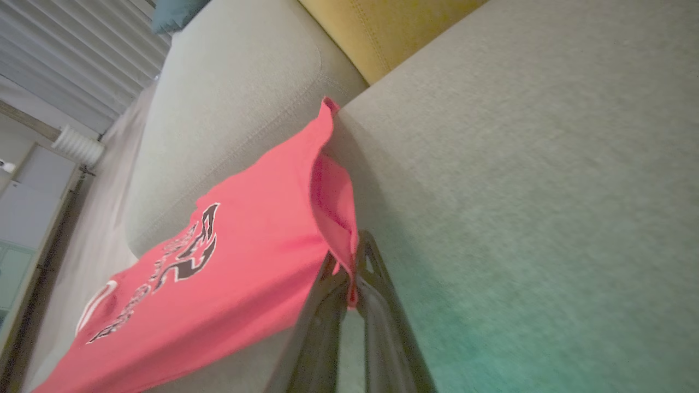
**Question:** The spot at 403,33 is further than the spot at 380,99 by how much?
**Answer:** 7.1 cm

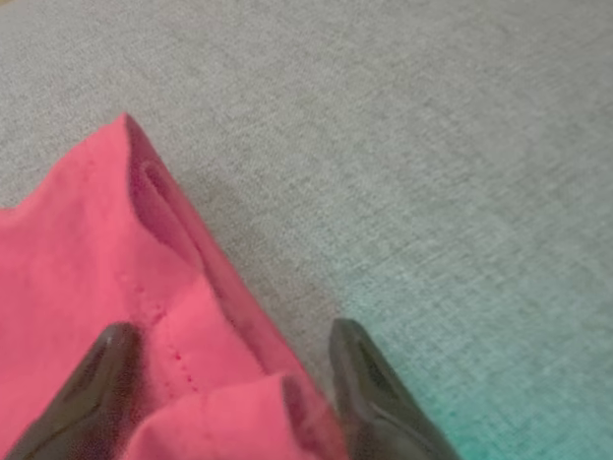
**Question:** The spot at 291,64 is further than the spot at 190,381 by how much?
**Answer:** 7.2 cm

